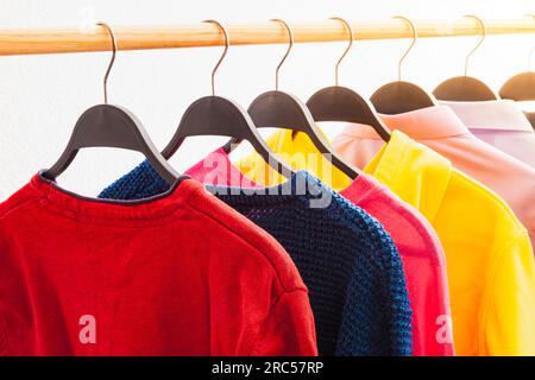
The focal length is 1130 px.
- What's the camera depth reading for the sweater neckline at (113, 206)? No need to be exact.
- 1.4m
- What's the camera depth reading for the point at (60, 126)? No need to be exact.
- 2.2m
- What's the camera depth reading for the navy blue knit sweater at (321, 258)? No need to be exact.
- 1.5m
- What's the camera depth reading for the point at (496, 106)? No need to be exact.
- 1.9m
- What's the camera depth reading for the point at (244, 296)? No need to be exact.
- 1.3m
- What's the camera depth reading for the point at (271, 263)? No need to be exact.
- 1.3m
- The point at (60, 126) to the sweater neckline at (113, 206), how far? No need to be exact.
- 0.8m
